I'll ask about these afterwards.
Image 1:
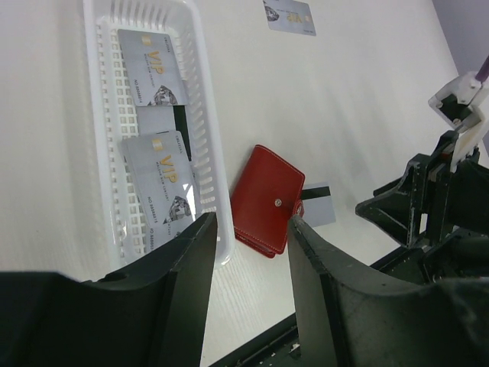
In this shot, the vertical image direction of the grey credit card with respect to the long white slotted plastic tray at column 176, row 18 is down.
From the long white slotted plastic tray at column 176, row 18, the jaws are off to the right as seen in the photo.
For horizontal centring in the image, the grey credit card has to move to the right.
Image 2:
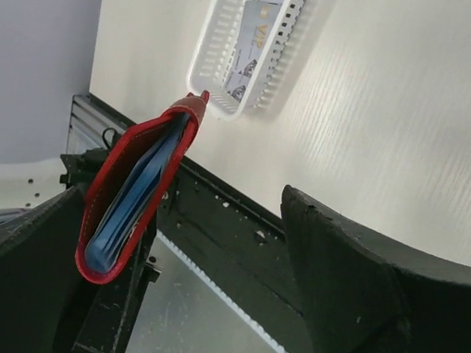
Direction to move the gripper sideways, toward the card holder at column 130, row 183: left.
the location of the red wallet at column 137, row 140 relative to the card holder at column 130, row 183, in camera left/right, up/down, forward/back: 0.3 cm right, 1.9 cm up and 0.2 cm back
